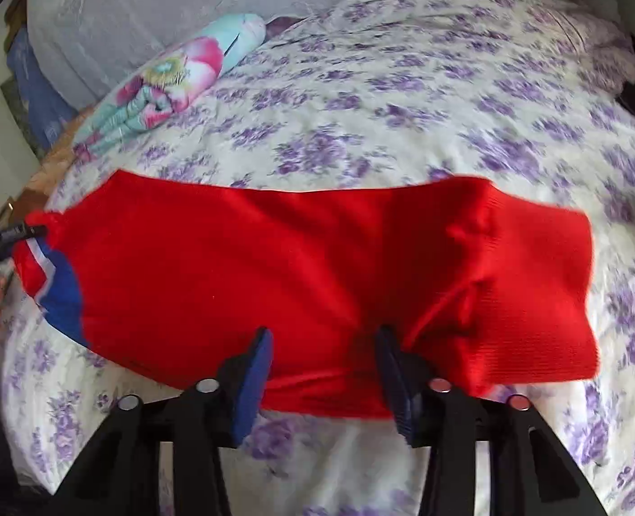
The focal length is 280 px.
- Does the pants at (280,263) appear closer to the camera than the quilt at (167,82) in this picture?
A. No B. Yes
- B
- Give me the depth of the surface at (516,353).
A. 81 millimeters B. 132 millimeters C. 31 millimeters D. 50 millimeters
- A
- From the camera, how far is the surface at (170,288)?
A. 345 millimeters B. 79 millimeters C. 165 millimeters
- C
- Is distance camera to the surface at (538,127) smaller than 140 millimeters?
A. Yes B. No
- B
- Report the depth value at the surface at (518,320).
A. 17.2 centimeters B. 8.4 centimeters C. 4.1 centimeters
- B
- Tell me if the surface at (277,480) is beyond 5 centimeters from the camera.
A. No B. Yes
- B
